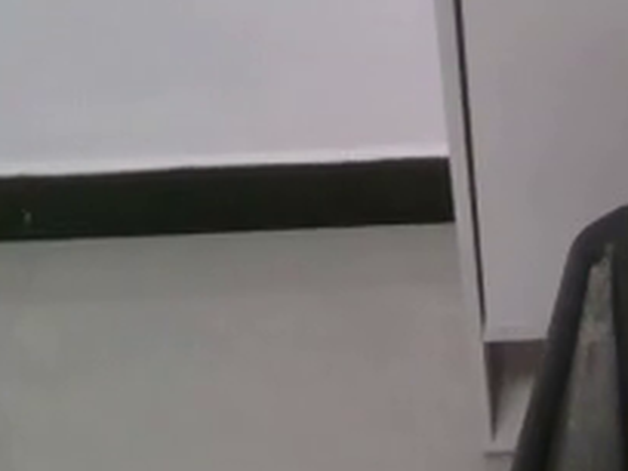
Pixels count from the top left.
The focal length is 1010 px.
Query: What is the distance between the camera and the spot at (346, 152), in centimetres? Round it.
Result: 80 centimetres
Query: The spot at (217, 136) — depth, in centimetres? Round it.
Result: 81 centimetres
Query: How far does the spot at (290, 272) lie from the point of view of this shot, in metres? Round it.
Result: 0.82 metres
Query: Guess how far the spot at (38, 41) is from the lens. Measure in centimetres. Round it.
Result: 77 centimetres
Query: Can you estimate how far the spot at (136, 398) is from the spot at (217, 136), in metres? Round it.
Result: 0.21 metres
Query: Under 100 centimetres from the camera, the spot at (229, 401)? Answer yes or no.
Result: yes
